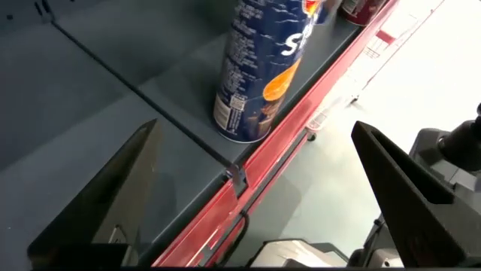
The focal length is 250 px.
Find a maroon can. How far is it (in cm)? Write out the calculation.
Location: (358, 17)
Endpoints: (340, 13), (376, 13)
Size in the image = 376 - 340 = 36 px
Physical size ≈ 6.0 cm
Distance from the camera = focal length × physical size / size in the image = 250 × 6.0 / 36 = 41.7 cm
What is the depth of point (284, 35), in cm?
16.2
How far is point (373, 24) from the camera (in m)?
0.470
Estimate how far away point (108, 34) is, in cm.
30.6
